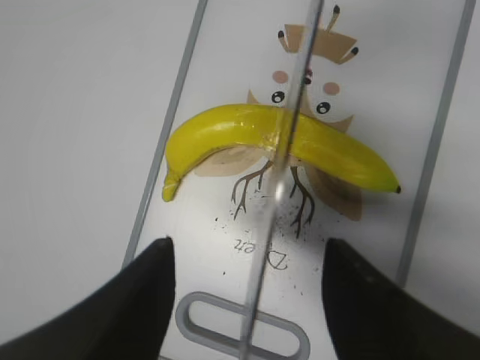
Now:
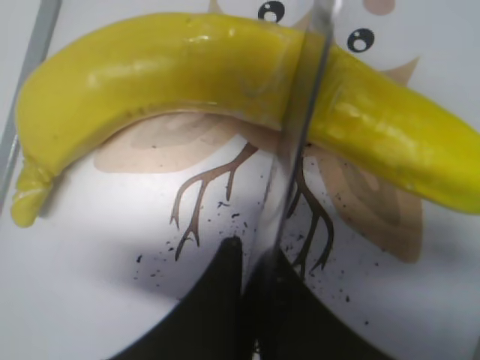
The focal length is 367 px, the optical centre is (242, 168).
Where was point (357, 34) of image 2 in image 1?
[321, 105]
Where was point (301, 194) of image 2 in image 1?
[297, 185]
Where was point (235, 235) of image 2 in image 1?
[263, 206]
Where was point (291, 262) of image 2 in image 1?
[293, 220]
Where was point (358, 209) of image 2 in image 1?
[326, 192]
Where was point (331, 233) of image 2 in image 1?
[313, 205]
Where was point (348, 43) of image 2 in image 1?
[317, 109]
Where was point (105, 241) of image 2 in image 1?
[200, 210]
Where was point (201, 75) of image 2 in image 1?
[243, 130]
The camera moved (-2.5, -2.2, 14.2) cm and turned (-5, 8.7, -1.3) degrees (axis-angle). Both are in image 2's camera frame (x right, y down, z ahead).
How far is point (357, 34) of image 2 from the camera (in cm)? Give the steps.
In image 1: (321, 105)
Lens distortion: small
With the camera's turn undone = (321, 105) rotated by (5, -8.7, 1.3) degrees = (267, 74)
Parallax in x = 267 − 357 = -90 px
Pixels from centre = 267 − 242 = 25 px
Depth = (focal length × move right − pixels from centre × move ahead) / parallax = (367 × (-2.5) − 25 × 14.2) / (-90) = (-917.5 − 355) / (-90) = -1272.5 / (-90) = 14.1 cm
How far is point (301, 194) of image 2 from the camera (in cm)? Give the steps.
In image 1: (297, 185)
Lens distortion: small
With the camera's turn undone = (297, 185) rotated by (5, -8.7, 1.3) degrees = (241, 153)
Parallax in x = 241 − 301 = -60 px
Pixels from centre = 241 − 242 = -1 px
Depth = (focal length × move right − pixels from centre × move ahead) / parallax = (367 × (-2.5) − (-1) × 14.2) / (-60) = (-917.5 − (-14.2)) / (-60) = -903.3 / (-60) = 15.1 cm
